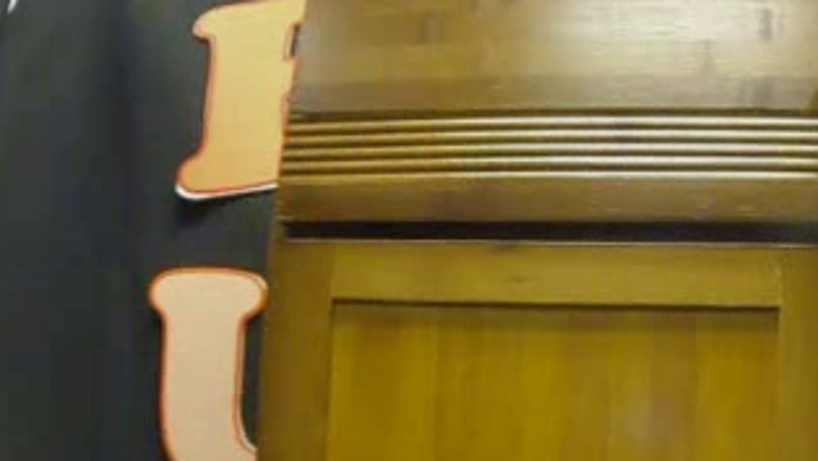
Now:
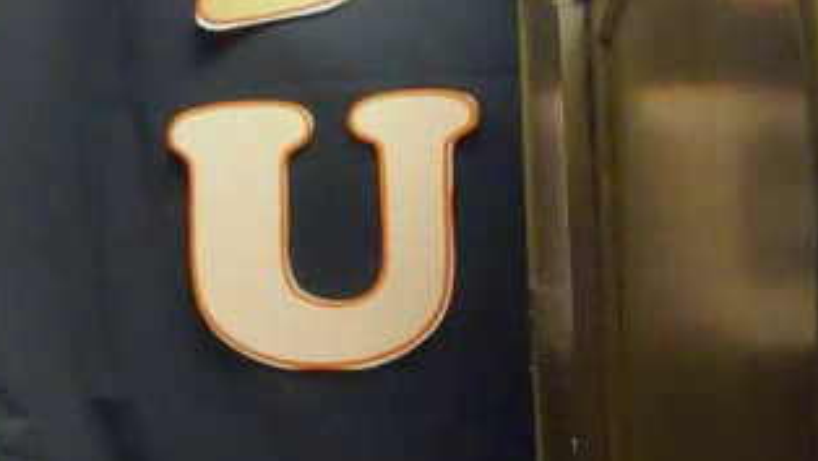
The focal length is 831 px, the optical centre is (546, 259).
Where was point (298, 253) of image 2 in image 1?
[248, 410]
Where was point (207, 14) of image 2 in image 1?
[186, 183]
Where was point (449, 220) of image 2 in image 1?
hidden
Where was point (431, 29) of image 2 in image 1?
hidden
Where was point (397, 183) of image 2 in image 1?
hidden
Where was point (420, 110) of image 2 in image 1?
hidden
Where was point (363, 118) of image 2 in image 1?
hidden
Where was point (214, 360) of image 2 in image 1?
out of view
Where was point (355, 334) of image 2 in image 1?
out of view
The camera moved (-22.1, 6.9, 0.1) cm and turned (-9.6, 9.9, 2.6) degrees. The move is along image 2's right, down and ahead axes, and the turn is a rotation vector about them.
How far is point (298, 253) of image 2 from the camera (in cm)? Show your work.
Match in image 1: (248, 410)
Lens distortion: too large to triangulate
Estimated depth ≈ 83.2 cm
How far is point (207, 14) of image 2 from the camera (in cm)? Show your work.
Match in image 1: (186, 183)
Lens distortion: too large to triangulate
Estimated depth ≈ 81.9 cm
